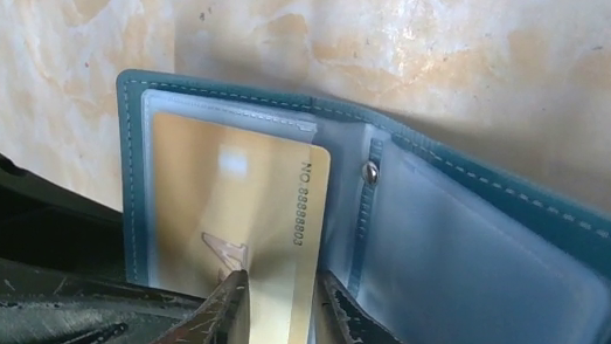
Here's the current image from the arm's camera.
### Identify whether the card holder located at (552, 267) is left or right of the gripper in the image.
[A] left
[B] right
[B] right

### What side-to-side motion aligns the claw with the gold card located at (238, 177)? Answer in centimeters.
left 1.2 cm

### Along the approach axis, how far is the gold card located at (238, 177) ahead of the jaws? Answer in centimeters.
1.6 cm

